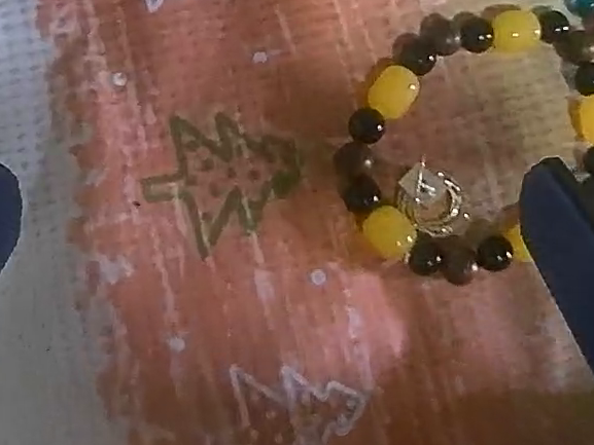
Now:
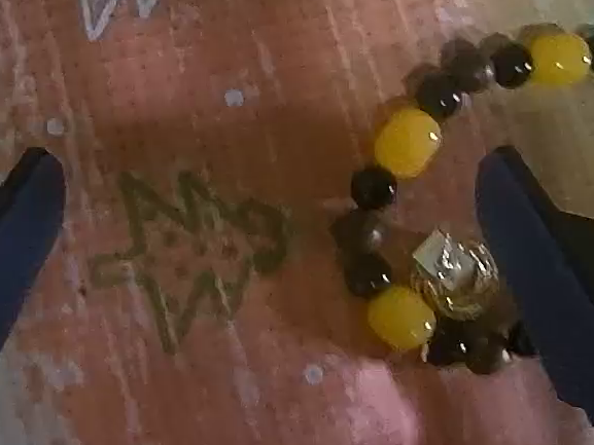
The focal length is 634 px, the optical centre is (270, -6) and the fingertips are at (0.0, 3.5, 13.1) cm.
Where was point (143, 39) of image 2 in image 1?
[192, 12]
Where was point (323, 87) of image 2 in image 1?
[328, 49]
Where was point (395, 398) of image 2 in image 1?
[385, 302]
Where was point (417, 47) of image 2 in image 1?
[401, 21]
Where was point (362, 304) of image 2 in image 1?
[357, 219]
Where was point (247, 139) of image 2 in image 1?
[269, 88]
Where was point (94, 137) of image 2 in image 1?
[150, 86]
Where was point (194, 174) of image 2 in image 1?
[227, 115]
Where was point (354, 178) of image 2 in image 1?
[351, 119]
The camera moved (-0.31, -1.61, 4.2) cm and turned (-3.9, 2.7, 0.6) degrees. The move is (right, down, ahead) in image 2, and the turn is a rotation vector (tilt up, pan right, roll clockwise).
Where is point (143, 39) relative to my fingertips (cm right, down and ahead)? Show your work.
In image 1: (192, 12)
Lens distortion: small
Corrected for the turn = (192, 12) rotated by (3.9, -2.7, -0.6) degrees = (161, -30)
Disparity in y = -30 − 39 = -69 px
Pixels from centre = -30 − (-6) = -24 px
Depth = (focal length × move down − pixels from centre × move ahead) / disparity = (634 × (-1.61) − (-24) × 4.2) / (-69) = (-1020.74 − (-100.8)) / (-69) = -919.94 / (-69) = 13.3 cm
Right of the camera = (x − centre x) × depth / focal length = (143 − 270) × 13.3 / 634 = -2.7 cm
Down from the camera = (y − centre y) × depth / focal length = (39 − (-6)) × 13.3 / 634 = 0.9 cm
Offset = (right, down, depth) − fingertips = (-2.7, 0.9, 13.3) − (0.0, 3.5, 13.1) = (-2.7, -2.6, 0.2) cm
Would closing now pinch that exact spot? no
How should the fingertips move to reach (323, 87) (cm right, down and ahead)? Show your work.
In image 1: (328, 49)
Lens distortion: small
Corrected for the turn = (328, 49) rotated by (3.9, -2.7, -0.6) degrees = (298, 5)
Disparity in y = 5 − 87 = -82 px
Pixels from centre = 5 − (-6) = 11 px
Depth = (focal length × move down − pixels from centre × move ahead) / disparity = (634 × (-1.61) − 11 × 4.2) / (-82) = (-1020.74 − 46.2) / (-82) = -1066.94 / (-82) = 13.0 cm
Right of the camera = (x − centre x) × depth / focal length = (323 − 270) × 13.0 / 634 = 1.1 cm
Down from the camera = (y − centre y) × depth / focal length = (87 − (-6)) × 13.0 / 634 = 1.9 cm
Offset = (right, down, depth) − fingertips = (1.1, 1.9, 13.0) − (0.0, 3.5, 13.1) = (1.1, -1.6, -0.1) cm
Would closing now pinch that exact spot? maybe
